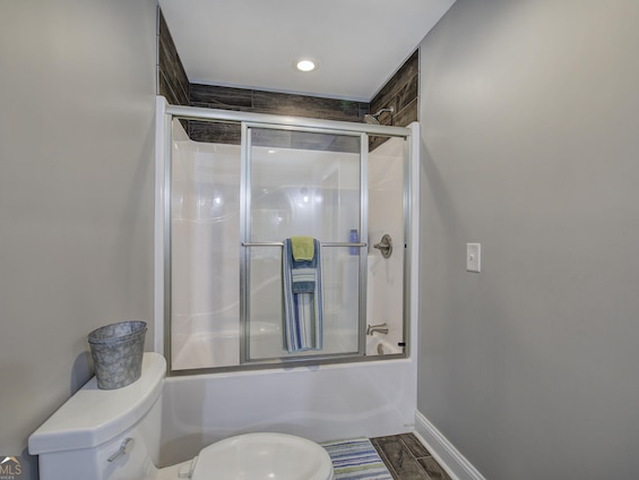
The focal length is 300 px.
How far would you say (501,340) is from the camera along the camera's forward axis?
1.23m

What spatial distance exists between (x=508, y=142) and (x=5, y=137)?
1.56 meters

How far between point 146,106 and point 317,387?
5.63 feet

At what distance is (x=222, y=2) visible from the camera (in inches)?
60.5

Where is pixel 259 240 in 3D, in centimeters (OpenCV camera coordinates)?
(-35, 0, 174)

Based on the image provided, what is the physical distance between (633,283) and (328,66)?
6.56 ft

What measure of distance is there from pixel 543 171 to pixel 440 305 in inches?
32.7

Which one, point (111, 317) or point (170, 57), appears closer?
point (111, 317)

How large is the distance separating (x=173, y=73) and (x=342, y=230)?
4.74 ft

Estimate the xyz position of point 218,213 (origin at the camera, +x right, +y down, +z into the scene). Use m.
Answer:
(-0.78, -0.21, 2.28)

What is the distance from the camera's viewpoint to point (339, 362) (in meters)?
1.76

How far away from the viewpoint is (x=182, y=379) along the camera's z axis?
154cm

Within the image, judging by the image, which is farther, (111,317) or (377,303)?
(377,303)

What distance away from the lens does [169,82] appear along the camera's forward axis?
1.74 meters

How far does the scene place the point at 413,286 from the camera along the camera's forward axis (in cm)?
184

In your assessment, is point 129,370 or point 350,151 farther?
point 350,151

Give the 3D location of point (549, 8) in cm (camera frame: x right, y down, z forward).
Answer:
(80, -81, 106)

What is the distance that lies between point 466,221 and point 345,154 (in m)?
0.85

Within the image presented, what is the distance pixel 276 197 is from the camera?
187 centimetres

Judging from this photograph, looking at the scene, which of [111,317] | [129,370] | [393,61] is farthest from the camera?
[393,61]

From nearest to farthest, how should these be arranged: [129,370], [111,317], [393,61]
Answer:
[129,370]
[111,317]
[393,61]

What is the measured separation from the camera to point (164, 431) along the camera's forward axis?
1525 millimetres

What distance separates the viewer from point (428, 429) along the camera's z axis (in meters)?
1.69
